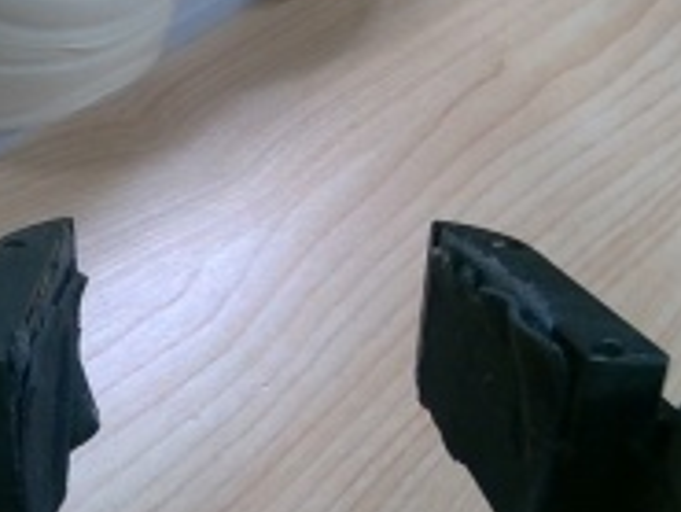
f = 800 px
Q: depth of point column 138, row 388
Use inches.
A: 7.5 inches
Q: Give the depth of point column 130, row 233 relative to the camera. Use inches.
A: 8.2 inches
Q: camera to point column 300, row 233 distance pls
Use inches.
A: 9.2 inches
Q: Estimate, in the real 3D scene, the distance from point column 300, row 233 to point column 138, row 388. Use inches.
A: 2.7 inches
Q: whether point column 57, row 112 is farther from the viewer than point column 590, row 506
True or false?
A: True
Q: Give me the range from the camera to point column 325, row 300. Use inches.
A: 8.9 inches
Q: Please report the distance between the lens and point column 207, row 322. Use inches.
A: 8.2 inches
